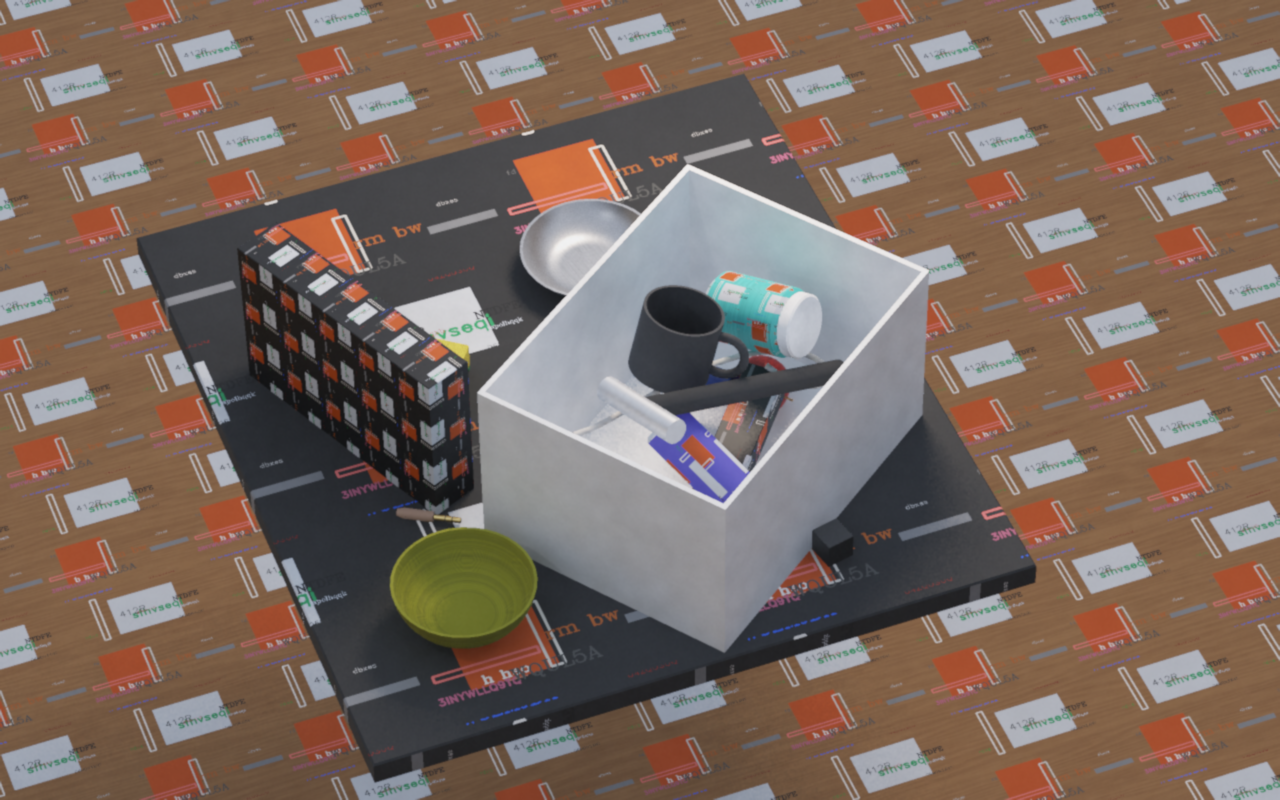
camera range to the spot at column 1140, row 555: 6.22 m
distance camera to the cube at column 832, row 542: 5.03 m
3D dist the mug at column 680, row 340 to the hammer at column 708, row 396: 0.06 m
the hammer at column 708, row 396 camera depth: 4.96 m
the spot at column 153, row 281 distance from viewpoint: 5.37 m
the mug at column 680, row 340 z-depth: 4.97 m
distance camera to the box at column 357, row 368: 5.05 m
